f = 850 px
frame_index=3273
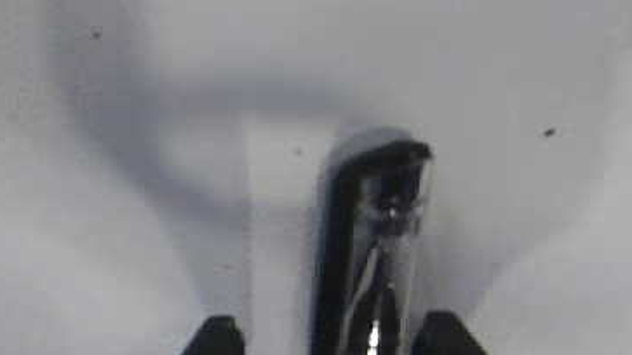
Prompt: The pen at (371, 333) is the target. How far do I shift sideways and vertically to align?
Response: right by 0.007 metres; up by 0.002 metres

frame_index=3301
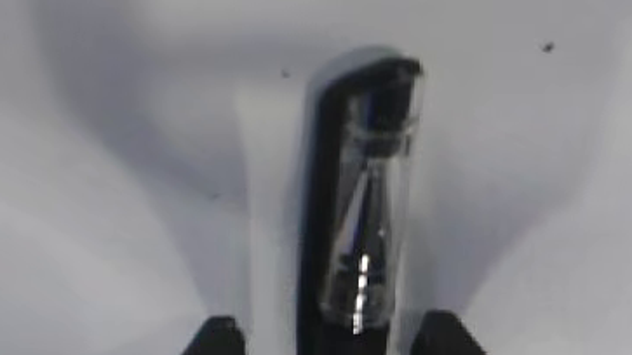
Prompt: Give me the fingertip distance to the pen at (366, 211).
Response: 0.022 metres

